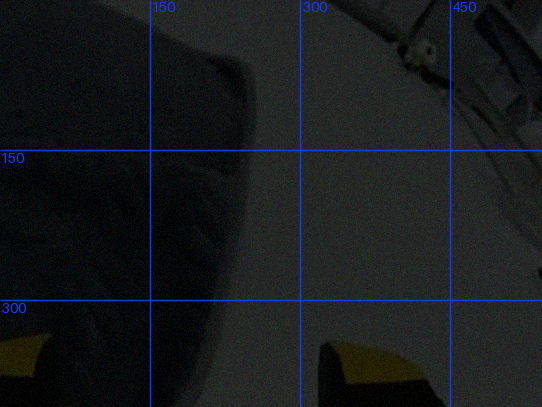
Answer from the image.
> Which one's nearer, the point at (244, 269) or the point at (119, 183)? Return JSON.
{"value": "point at (119, 183)"}
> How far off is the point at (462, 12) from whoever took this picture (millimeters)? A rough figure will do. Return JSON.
{"value_mm": 1980}
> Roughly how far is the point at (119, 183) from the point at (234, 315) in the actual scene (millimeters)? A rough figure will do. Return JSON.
{"value_mm": 88}
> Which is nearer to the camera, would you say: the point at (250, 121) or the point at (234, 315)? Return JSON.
{"value": "point at (234, 315)"}
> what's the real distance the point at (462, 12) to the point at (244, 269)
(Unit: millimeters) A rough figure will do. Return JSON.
{"value_mm": 2373}
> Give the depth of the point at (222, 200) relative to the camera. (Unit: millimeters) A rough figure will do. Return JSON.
{"value_mm": 206}
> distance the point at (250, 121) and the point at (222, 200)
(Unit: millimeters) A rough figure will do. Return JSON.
{"value_mm": 116}
